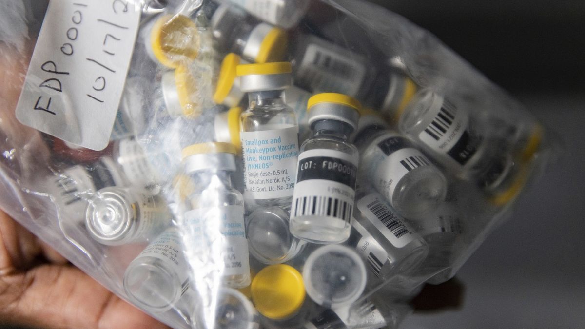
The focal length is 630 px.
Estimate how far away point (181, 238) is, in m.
0.159
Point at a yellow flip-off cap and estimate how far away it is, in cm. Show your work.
Position in the image: (208, 148)
Endpoints: (182, 150), (235, 147)
Span in the image = √((235 − 182)² + (150 − 147)²) = 53 px
Real span ≈ 1.3 cm
Distance from the camera = focal length × real span ÷ span in the image = 630 × 1.3 ÷ 53 = 15.5 cm
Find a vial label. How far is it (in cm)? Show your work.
Position in the image: (324, 184)
Endpoints: (315, 215), (335, 150)
Span in the image = √((335 − 315)² + (215 − 150)²) = 68 px
Real span ≈ 1.6 cm
Distance from the camera = focal length × real span ÷ span in the image = 630 × 1.6 ÷ 68 = 14.8 cm
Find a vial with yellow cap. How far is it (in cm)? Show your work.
Position in the image: (327, 171)
Endpoints: (318, 242), (335, 93)
Span in the image = √((335 − 318)² + (242 − 93)²) = 150 px
Real span ≈ 3.6 cm
Distance from the camera = focal length × real span ÷ span in the image = 630 × 3.6 ÷ 150 = 15.1 cm
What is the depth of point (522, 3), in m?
0.200
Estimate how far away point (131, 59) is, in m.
0.166
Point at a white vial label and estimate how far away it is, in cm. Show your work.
Position in the image: (269, 162)
Endpoints: (265, 198), (274, 129)
Span in the image = √((274 − 265)² + (198 − 129)²) = 70 px
Real span ≈ 1.7 cm
Distance from the camera = focal length × real span ÷ span in the image = 630 × 1.7 ÷ 70 = 15.3 cm
